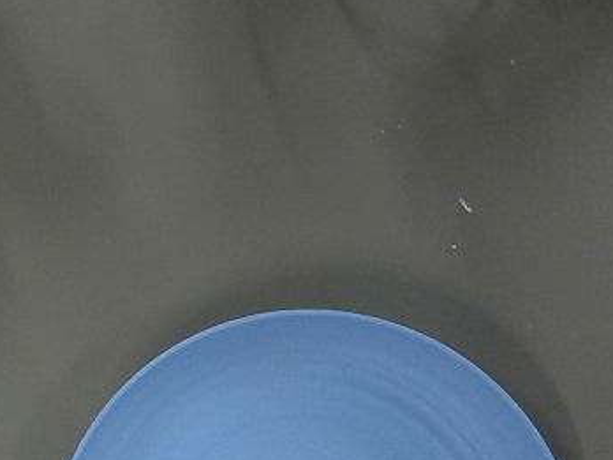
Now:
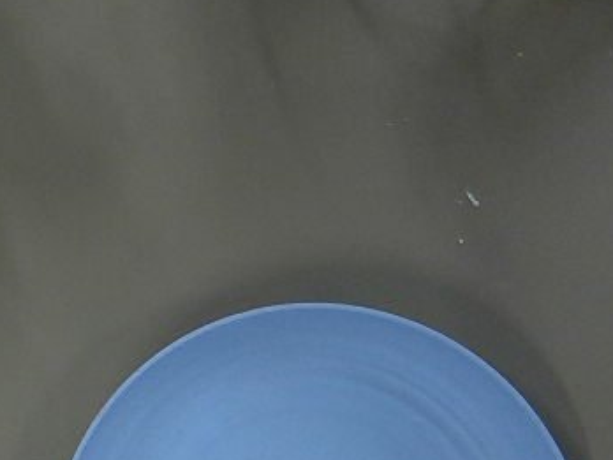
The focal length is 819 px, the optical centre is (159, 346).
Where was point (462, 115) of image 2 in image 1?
[454, 122]
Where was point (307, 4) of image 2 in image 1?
[300, 13]
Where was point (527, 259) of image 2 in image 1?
[519, 265]
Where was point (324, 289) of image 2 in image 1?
[319, 296]
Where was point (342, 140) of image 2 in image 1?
[336, 147]
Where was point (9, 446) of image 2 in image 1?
[7, 453]
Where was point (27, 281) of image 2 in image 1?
[24, 288]
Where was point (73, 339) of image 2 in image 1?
[69, 346]
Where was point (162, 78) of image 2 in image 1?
[158, 87]
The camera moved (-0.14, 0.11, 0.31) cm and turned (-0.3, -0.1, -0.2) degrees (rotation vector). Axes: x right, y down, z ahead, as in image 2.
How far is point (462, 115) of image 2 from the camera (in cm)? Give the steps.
In image 1: (454, 122)
Lens distortion: small
Without the rotation = (454, 122) rotated by (0.3, 0.1, 0.2) degrees = (457, 118)
Disparity in x = 457 - 462 = -5 px, too small to triangulate
Depth by eye ≈ 38.2 cm
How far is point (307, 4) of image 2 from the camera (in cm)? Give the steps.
In image 1: (300, 13)
Lens distortion: small
Without the rotation = (300, 13) rotated by (0.3, 0.1, 0.2) degrees = (303, 8)
Disparity in x = 303 - 307 = -4 px, too small to triangulate
Depth by eye ≈ 39.1 cm
